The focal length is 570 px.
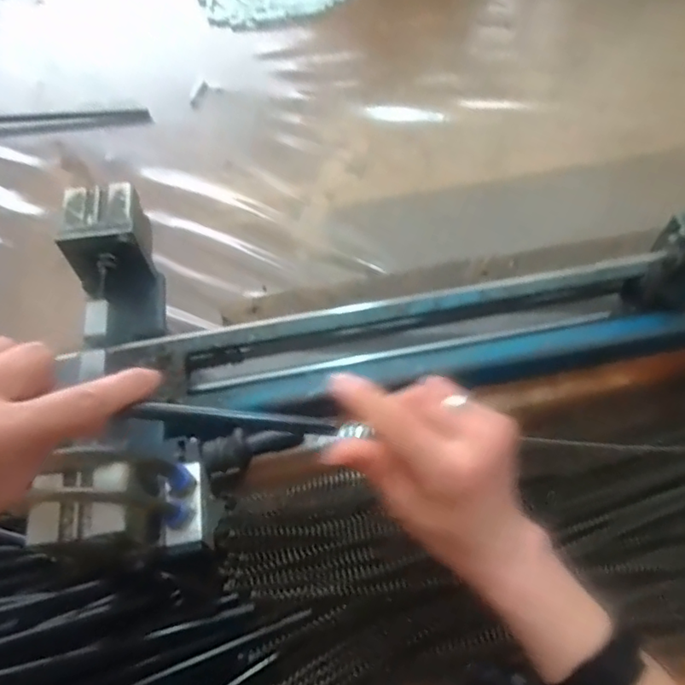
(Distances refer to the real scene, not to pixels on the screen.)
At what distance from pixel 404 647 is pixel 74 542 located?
0.24 metres

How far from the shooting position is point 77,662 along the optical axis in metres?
0.36

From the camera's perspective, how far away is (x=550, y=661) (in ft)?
0.97

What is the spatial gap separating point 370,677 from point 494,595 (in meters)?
0.15

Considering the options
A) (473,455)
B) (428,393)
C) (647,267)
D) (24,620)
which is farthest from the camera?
(647,267)

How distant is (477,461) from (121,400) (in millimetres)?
181

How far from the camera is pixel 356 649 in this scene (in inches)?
16.07

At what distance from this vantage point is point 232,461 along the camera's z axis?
1.272ft

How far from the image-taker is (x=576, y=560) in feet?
1.33

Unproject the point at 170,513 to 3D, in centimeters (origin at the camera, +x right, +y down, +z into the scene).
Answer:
(-10.3, 10.6, 35.3)

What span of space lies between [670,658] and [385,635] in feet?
0.68

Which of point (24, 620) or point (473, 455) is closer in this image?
point (473, 455)

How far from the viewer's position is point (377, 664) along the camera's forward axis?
40.4cm

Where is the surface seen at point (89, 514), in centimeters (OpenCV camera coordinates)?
(-13.6, 9.6, 32.0)

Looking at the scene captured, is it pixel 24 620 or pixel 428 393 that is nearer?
pixel 428 393

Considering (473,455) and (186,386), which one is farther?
(186,386)

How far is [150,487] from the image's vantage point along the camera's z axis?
0.36m

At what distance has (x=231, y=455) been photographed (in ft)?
1.27

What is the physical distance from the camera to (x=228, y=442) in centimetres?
39.0

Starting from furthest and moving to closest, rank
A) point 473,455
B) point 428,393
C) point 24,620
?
point 24,620 > point 428,393 > point 473,455

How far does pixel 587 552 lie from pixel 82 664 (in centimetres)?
35.1

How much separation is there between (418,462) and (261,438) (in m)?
0.14

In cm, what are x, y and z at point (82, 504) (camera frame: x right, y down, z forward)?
(-14.1, 9.1, 32.3)
